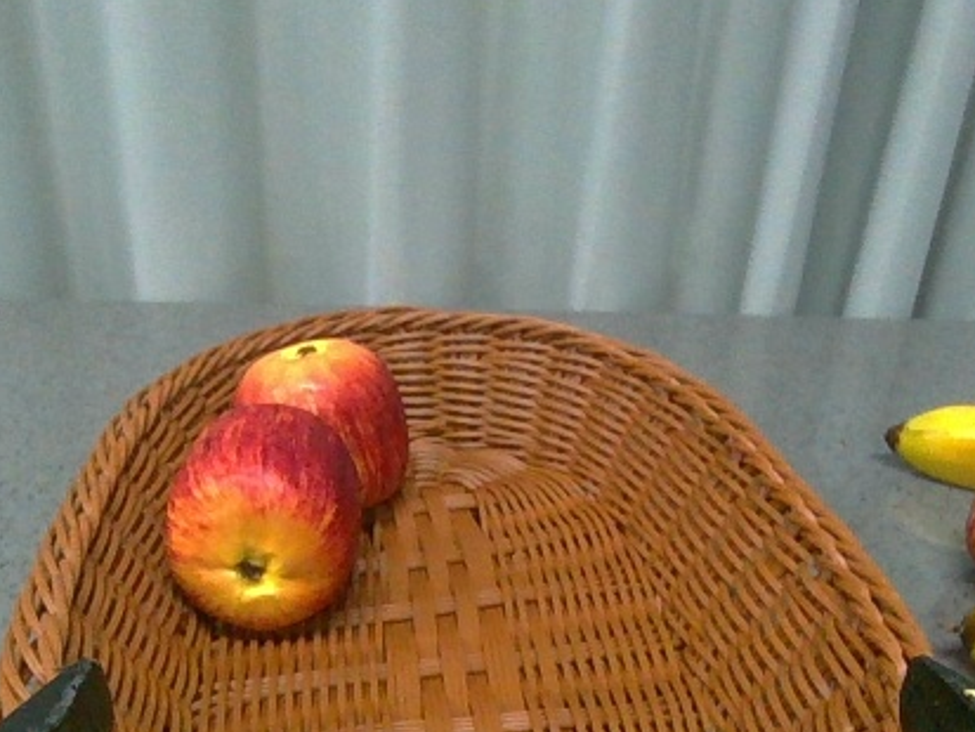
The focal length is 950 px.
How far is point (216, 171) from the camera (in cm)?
63.0
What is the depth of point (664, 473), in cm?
36.7
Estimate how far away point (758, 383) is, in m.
0.549
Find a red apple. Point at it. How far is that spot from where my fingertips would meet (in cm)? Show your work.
Where the fingertips would meet: pixel (487, 674), depth ~ 10.2 cm
Red apple: pixel (260, 511), depth ~ 29.0 cm
Forward = object depth - fingertip depth = 29.0 - 10.2 = 18.8 cm
Right of the fingertips ~ -5.3 cm
Down from the fingertips ~ -1.1 cm
Straight-line distance = sqrt(forward**2 + right**2 + down**2) = sqrt(18.8**2 + (-5.3)**2 + (-1.1)**2) = 19.6 cm
